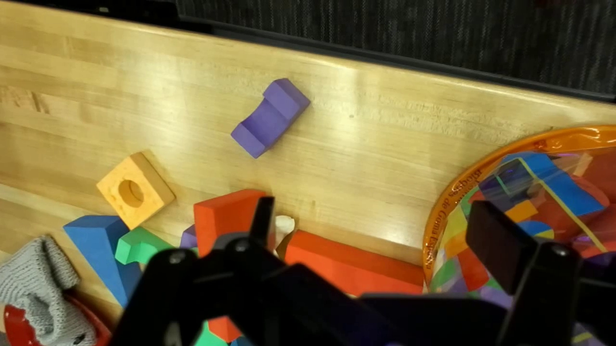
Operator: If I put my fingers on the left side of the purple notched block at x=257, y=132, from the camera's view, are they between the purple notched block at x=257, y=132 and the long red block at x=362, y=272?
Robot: no
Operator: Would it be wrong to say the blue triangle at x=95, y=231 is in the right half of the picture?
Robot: yes
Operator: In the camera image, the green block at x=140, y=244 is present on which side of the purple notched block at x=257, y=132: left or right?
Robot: left
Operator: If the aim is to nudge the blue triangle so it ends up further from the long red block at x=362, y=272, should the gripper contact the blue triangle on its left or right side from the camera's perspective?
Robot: right
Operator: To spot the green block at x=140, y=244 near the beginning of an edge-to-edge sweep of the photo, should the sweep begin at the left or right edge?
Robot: left
